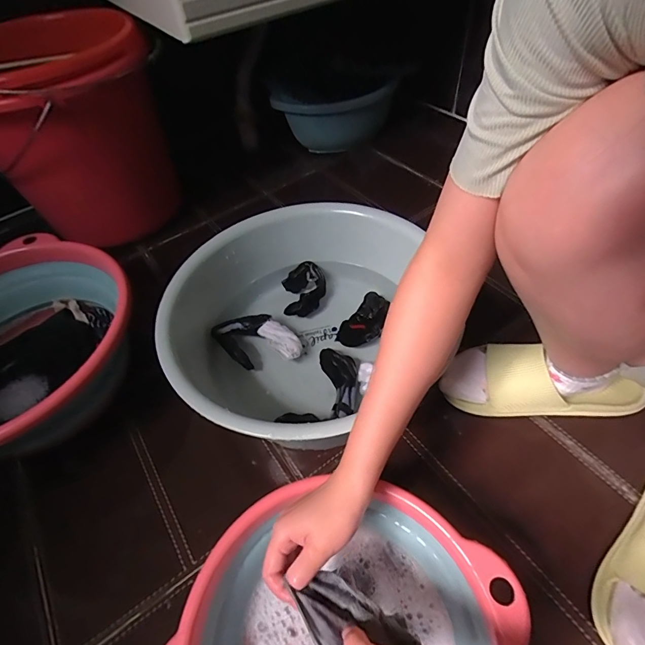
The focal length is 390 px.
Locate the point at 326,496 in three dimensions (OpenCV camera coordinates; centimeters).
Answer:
(0.4, 15.1, 34.3)

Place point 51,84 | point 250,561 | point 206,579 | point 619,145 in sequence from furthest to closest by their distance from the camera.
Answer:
point 51,84, point 250,561, point 206,579, point 619,145

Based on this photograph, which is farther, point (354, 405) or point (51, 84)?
point (51, 84)

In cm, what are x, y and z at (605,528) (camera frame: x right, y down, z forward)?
(32.3, 23.4, 45.0)

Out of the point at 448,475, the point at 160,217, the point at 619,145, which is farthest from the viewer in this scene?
the point at 160,217

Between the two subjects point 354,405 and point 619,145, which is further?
point 354,405

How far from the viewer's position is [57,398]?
1.499 feet

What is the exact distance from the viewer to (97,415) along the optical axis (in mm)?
576

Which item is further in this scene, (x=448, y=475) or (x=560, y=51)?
(x=448, y=475)

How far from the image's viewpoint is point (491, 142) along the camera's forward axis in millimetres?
266

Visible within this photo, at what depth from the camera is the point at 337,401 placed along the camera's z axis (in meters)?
0.516

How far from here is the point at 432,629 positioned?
1.251 feet

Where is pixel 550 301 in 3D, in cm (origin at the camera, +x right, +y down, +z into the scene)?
(16.5, -1.5, 28.5)

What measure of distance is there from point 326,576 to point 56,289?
634mm

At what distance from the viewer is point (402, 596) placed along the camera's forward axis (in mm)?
398

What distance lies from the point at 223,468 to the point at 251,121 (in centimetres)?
79.5

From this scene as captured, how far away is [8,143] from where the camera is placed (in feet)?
1.885

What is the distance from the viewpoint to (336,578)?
340 millimetres

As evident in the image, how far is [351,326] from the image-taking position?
604 millimetres

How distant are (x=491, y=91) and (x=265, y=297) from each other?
485 mm

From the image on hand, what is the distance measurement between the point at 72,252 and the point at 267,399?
410 mm

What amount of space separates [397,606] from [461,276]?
33.2cm

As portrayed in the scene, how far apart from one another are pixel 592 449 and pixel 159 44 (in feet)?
3.050
